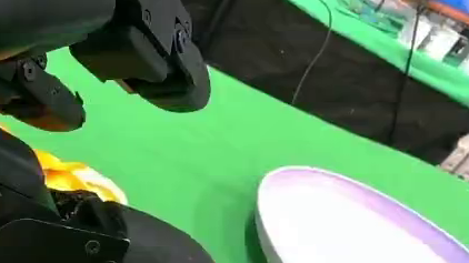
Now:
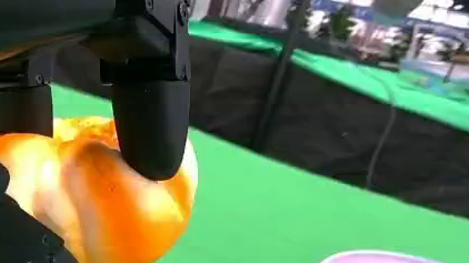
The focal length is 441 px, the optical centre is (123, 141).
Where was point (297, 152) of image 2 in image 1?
[236, 63]
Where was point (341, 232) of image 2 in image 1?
[276, 147]
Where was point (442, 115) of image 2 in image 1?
[370, 45]
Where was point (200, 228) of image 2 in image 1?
[159, 134]
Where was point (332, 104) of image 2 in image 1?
[277, 21]
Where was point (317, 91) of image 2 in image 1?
[265, 6]
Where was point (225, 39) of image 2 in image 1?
out of view
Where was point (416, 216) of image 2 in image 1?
[335, 137]
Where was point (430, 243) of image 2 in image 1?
[344, 161]
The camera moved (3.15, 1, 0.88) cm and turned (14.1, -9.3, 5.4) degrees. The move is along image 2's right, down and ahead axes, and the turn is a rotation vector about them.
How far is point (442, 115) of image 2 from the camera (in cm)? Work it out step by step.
Same point in image 1: (370, 45)
Lens distortion: too large to triangulate
Depth by eye: about 85.4 cm
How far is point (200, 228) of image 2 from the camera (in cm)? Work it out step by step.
Same point in image 1: (159, 134)
Lens distortion: small
With the camera's turn undone = (159, 134) rotated by (-14.1, 9.3, -5.4) degrees = (239, 239)
Parallax in x = 239 - 200 = 39 px
Pixels from centre = 239 - 123 = 116 px
Depth = (focal length * move right - pixels from centre * move ahead) / parallax = (441 * 3.15 - 116 * 0.88) / 39 = (1389.15 - 102.08) / 39 = 1287.07 / 39 = 33.0 cm
